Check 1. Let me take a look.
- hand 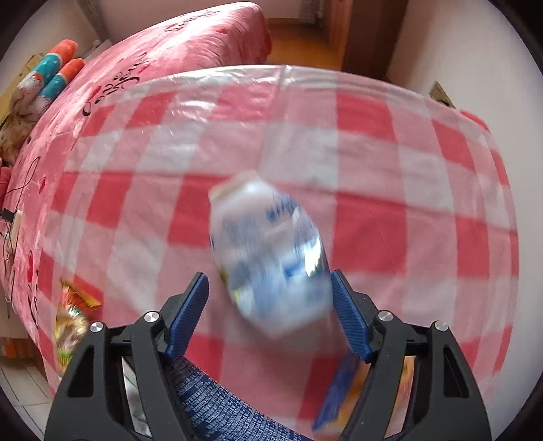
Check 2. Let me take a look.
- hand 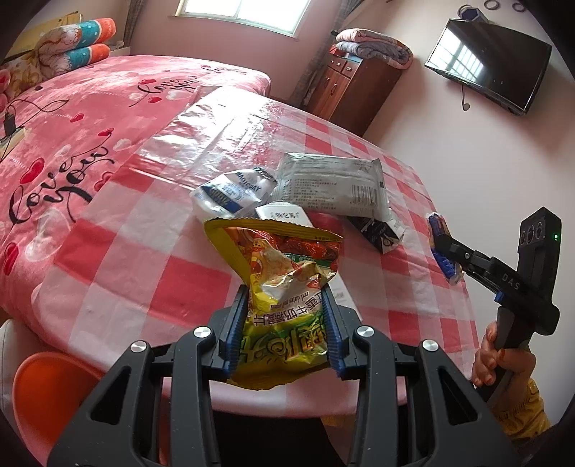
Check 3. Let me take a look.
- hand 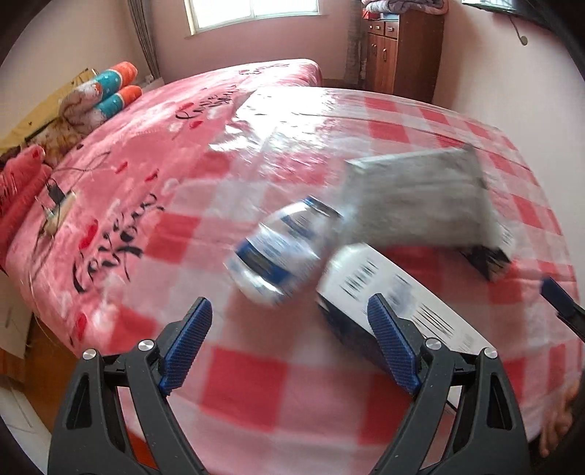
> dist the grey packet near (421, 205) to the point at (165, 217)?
~0.24 m.
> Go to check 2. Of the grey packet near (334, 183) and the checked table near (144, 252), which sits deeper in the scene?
The grey packet.
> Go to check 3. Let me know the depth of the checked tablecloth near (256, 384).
~0.13 m.
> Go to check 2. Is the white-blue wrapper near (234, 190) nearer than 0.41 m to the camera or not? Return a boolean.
True
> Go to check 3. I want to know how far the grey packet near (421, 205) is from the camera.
~0.14 m.
